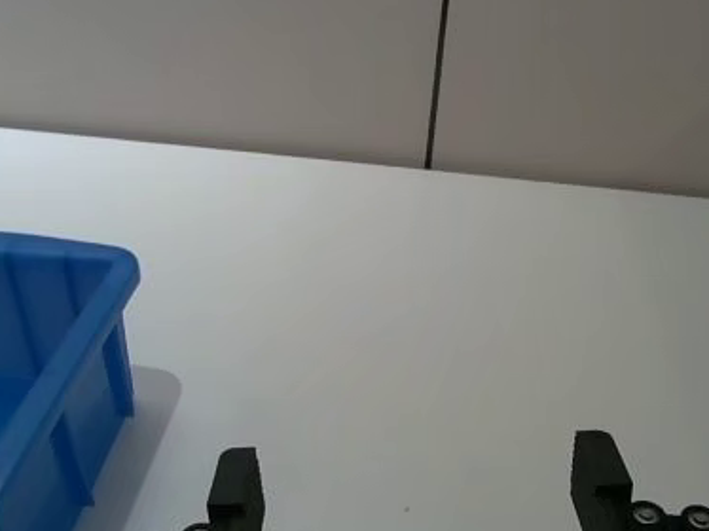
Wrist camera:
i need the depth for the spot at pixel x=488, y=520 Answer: 287 millimetres
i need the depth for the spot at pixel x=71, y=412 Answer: 259 millimetres
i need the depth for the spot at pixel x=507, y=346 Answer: 374 millimetres
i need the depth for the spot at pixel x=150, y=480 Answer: 297 millimetres
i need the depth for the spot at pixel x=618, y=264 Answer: 436 millimetres
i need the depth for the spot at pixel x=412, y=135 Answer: 525 millimetres
